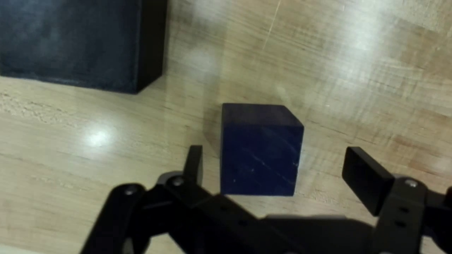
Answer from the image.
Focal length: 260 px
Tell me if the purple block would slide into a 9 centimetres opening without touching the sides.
yes
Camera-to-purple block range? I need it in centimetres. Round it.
16
